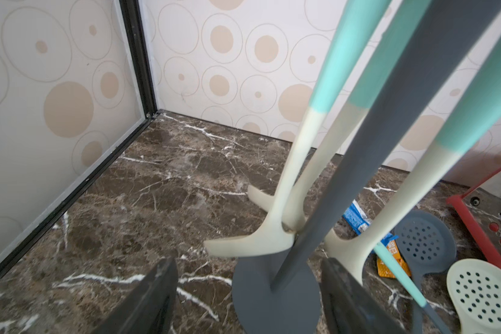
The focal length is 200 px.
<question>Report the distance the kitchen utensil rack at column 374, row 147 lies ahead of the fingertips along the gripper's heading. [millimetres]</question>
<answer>I'd say 31mm.</answer>
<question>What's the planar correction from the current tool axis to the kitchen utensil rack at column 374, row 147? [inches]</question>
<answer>Move 2.5in to the right and 1.7in up.</answer>
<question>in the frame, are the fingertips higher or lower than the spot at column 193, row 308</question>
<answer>The fingertips are higher in the frame.</answer>
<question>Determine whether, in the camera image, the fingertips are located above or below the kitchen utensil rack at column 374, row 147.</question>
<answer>The fingertips appear below the kitchen utensil rack at column 374, row 147 in the camera image.</answer>
